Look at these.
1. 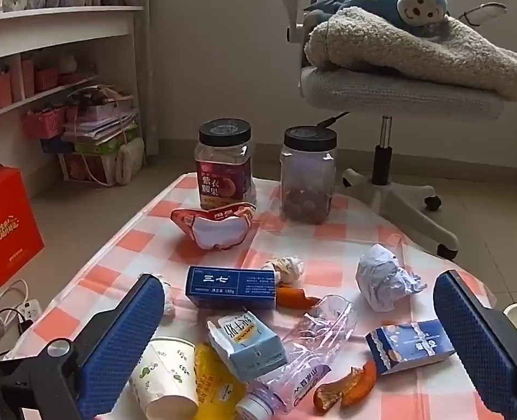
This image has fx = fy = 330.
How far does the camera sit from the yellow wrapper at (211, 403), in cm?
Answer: 30.8 centimeters
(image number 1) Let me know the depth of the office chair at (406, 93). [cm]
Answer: 57.4 centimeters
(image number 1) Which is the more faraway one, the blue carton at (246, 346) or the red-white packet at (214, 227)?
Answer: the red-white packet
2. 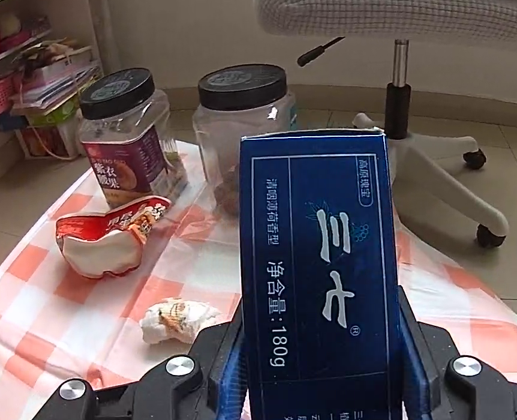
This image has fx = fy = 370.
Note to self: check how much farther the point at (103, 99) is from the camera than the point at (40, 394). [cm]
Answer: 8.7 centimeters
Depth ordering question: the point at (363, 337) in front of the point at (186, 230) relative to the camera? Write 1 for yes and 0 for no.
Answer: 1
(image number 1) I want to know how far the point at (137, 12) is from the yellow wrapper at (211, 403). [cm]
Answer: 148.4 centimeters
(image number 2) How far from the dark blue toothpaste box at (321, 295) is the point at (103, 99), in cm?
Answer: 35.9 centimeters
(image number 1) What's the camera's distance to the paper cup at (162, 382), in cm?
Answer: 27.6 centimeters
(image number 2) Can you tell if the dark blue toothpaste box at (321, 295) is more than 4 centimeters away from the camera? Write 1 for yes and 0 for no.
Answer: 1
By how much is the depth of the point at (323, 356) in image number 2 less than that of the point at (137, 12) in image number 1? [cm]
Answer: 113.3 centimeters
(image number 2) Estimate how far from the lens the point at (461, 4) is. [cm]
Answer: 32.9 centimeters
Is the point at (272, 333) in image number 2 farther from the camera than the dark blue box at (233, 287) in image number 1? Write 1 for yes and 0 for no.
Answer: 0
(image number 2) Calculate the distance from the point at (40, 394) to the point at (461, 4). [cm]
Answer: 60.8 centimeters
